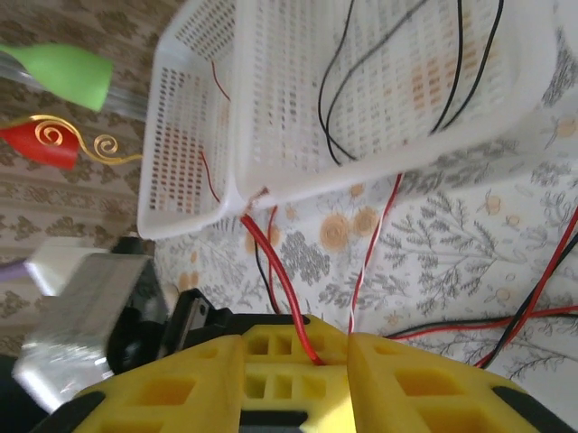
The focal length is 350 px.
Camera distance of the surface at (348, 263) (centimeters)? About 36.5 cm
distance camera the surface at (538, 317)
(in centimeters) About 23.7 cm
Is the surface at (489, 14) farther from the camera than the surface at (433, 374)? Yes
